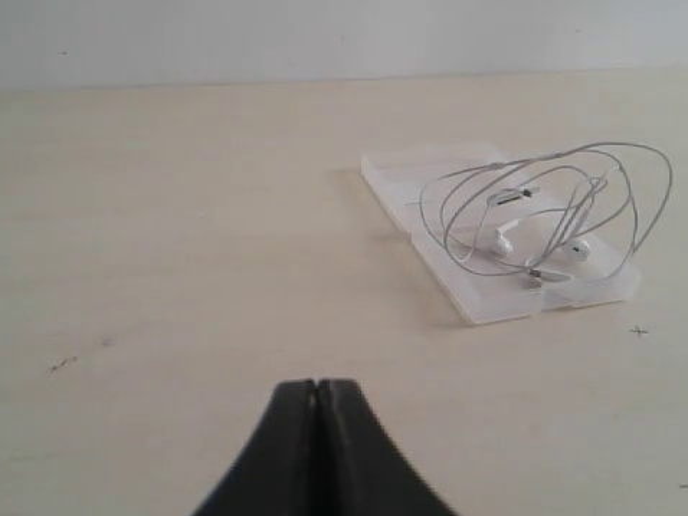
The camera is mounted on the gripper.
### From where this photo was taken, how far away is pixel (360, 427)?
0.098 metres

### From where this photo was taken, how far away is pixel (500, 476)?
0.328 metres

### From where this photo was taken, how far away is pixel (580, 189)?
0.552 metres

### From where this photo was taken, how far away is pixel (551, 220)?
0.509 metres

### From where this photo was taken, how far away is pixel (297, 210)?
0.493 metres

